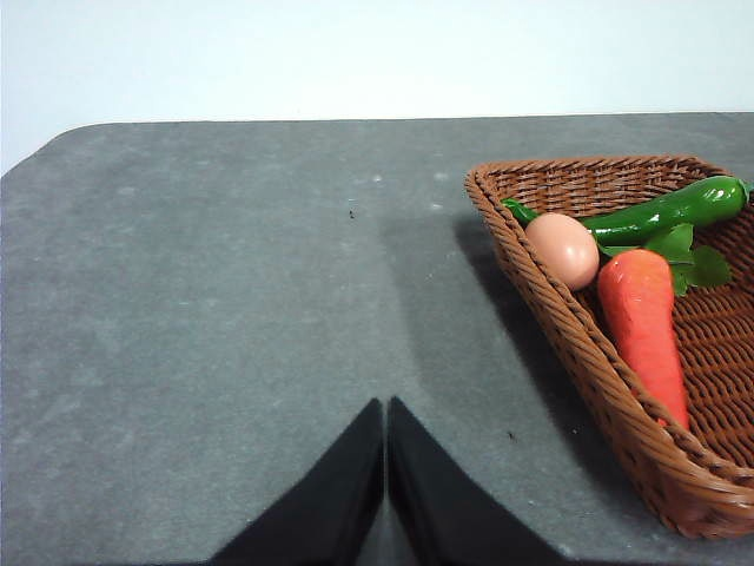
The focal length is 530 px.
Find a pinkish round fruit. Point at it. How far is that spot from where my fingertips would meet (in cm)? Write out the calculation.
Where the fingertips would meet: pixel (390, 412), depth ≈ 12.3 cm
Pinkish round fruit: pixel (564, 248), depth ≈ 33.1 cm
Forward = object depth - fingertip depth = 33.1 - 12.3 = 20.8 cm
Right of the fingertips ≈ 11.0 cm
Down from the fingertips ≈ -5.2 cm
Straight-line distance = sqrt(forward^2 + right^2 + down^2) = sqrt(20.8^2 + 11.0^2 + (-5.2)^2) = 24.1 cm
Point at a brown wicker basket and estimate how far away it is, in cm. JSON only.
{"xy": [564, 320], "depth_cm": 24.7}
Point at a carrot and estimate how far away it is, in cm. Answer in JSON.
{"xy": [643, 331], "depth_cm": 27.2}
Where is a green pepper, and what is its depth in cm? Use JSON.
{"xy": [660, 210], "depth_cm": 37.5}
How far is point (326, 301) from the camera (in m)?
0.367
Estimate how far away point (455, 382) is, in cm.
30.1
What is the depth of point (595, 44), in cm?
69.1
